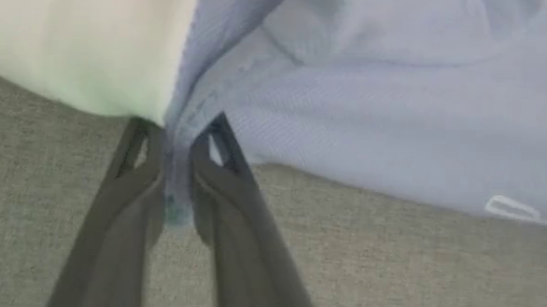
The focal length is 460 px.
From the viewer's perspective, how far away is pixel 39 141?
5.18 inches

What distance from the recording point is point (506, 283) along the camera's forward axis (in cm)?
23.0

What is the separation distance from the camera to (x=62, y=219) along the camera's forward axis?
0.137 meters

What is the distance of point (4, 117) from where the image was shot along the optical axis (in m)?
0.126

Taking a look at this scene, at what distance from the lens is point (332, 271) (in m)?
0.186

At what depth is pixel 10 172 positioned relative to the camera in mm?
128

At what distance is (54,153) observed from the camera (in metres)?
0.134

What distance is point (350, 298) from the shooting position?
0.190m
